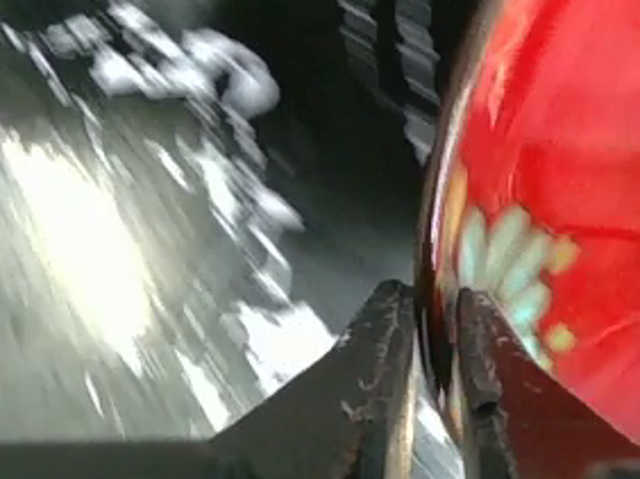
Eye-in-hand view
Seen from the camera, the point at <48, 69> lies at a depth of sixteen centimetres.
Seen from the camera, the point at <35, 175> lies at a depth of seventeen centimetres.
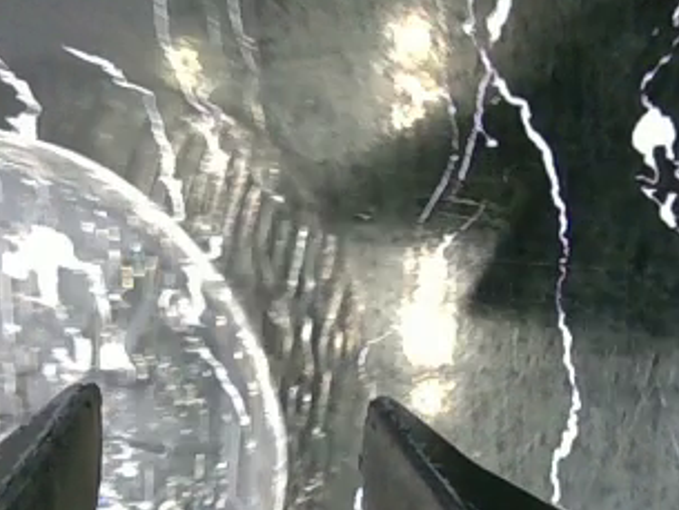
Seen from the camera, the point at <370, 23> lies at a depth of fifteen centimetres.
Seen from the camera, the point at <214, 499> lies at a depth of twenty-two centimetres.
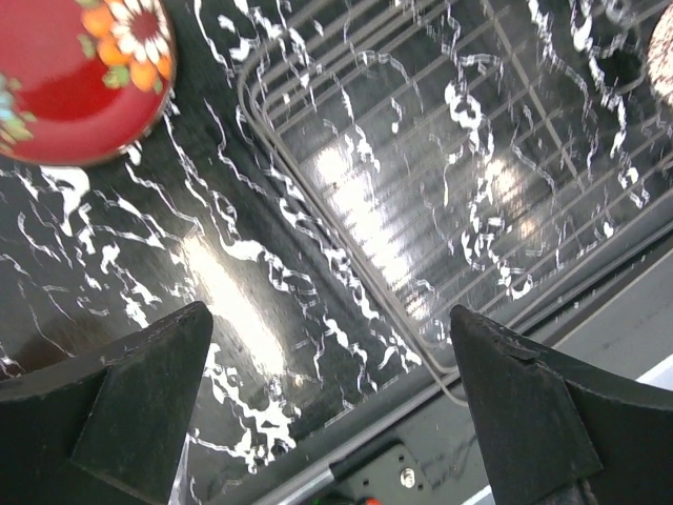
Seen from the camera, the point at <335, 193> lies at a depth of thirty-four centimetres.
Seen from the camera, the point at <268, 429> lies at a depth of thirty-six centimetres.
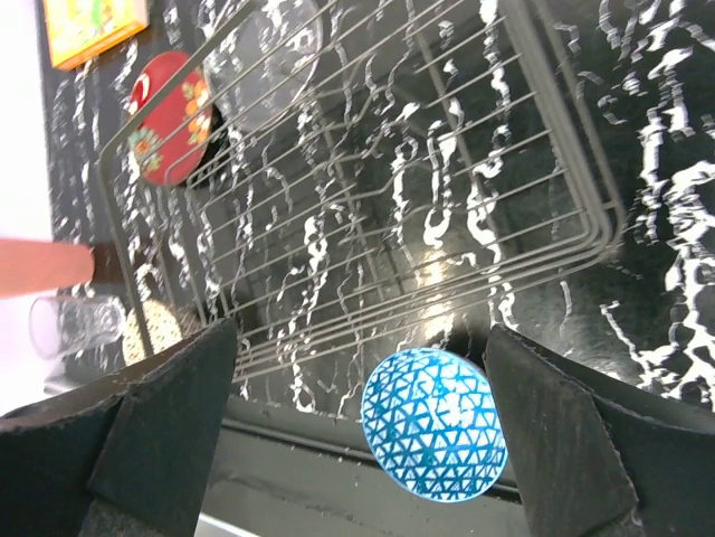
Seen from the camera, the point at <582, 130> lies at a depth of thirty-one centimetres.
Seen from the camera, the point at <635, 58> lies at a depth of thirty centimetres.
